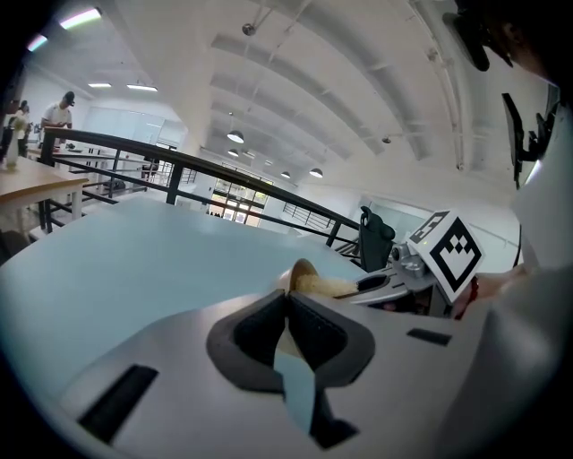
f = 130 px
Input: If I'm looking through this camera, how far away is pixel (257, 111)?
Output: 11.9 feet
Input: please estimate depth for pixel (380, 194)
Output: 13.1 feet
Input: Which has the larger depth value, pixel (392, 177) or pixel (222, 142)?
Output: Pixel (222, 142)
Input: What's the range from the camera to pixel (318, 126)?
Output: 12.4 feet
Input: Please determine how far apart pixel (249, 117) and pixel (382, 161) are.
Output: 16.2 feet
Input: Pixel (249, 117) — depth?
Output: 13.1 feet
Input: Find the distance between pixel (382, 161) and the camera.
Output: 12.7 feet
